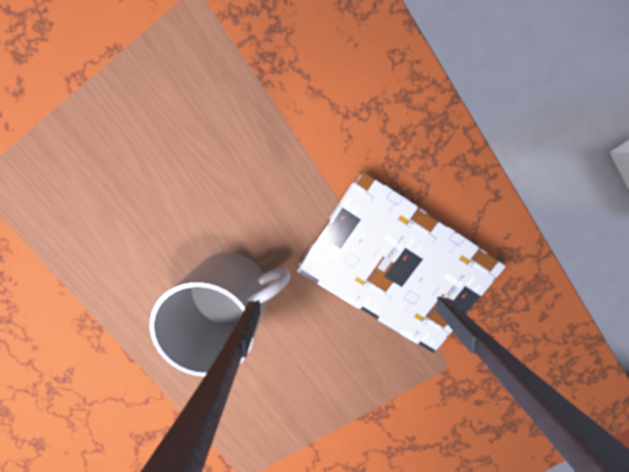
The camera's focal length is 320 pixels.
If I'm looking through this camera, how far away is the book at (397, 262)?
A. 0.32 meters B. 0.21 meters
A
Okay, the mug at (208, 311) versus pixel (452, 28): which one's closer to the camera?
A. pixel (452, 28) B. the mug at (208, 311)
B
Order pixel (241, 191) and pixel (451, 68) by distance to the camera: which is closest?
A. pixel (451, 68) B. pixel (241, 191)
B
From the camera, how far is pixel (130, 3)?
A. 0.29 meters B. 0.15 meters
A
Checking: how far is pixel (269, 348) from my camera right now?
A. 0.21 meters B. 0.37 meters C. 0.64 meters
B
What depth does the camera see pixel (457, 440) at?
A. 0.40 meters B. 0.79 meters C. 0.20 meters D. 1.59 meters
A
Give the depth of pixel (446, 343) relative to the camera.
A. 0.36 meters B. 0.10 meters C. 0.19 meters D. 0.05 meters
A
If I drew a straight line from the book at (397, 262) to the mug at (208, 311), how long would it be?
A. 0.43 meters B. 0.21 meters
B
